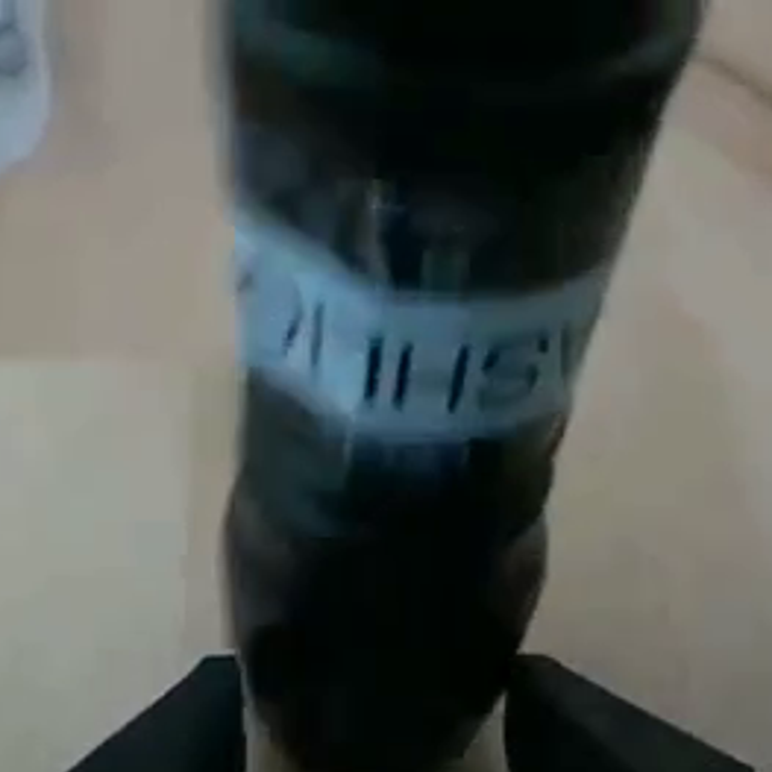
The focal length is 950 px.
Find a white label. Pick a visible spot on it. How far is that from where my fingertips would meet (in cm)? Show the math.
Where the fingertips would meet: pixel (378, 695), depth ≈ 11.0 cm
White label: pixel (415, 362), depth ≈ 6.6 cm
Forward = object depth − fingertip depth = 6.6 − 11.0 = -4.4 cm
Right of the fingertips ≈ -0.1 cm
Down from the fingertips ≈ -3.1 cm
Straight-line distance = √(forward² + right² + down²) = √((-4.4)² + (-0.1)² + (-3.1)²) = 5.4 cm
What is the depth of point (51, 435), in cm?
14.5
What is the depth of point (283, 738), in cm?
10.8
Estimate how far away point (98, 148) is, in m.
0.19
